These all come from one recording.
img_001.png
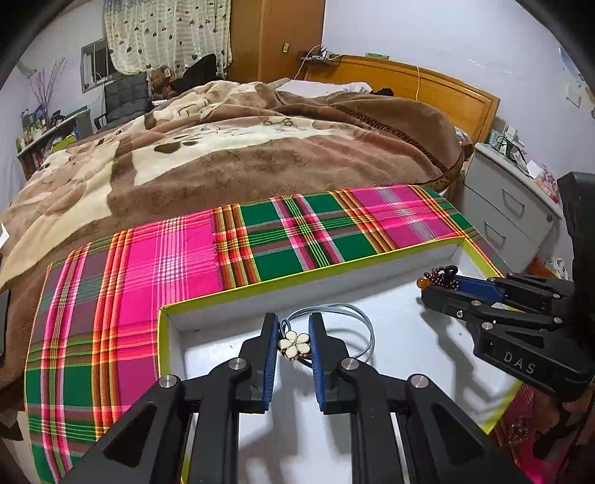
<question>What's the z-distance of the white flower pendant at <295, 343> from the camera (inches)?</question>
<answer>4.2 inches</answer>
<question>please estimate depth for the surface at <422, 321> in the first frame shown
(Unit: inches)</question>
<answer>6.3 inches</answer>
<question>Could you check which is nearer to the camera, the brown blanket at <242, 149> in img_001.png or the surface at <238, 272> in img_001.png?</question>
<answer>the surface at <238, 272> in img_001.png</answer>
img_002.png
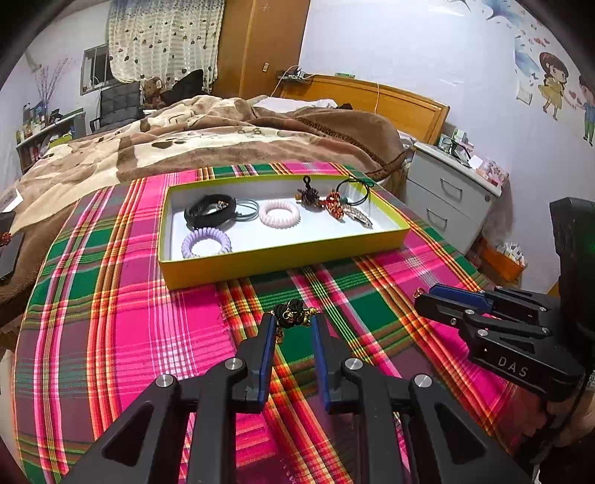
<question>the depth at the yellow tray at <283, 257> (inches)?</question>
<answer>8.1 inches</answer>
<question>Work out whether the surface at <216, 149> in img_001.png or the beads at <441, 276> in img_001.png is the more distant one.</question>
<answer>the surface at <216, 149> in img_001.png</answer>
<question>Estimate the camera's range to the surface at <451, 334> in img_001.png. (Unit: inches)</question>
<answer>6.0 inches</answer>
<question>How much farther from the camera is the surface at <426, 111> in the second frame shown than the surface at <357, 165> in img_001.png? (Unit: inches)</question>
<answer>17.7 inches</answer>
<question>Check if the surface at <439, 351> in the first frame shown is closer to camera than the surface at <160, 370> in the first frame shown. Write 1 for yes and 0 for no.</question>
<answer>0</answer>
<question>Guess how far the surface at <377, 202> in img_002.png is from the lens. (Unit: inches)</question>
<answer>12.2 inches</answer>
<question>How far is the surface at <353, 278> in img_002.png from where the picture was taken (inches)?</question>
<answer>8.9 inches</answer>
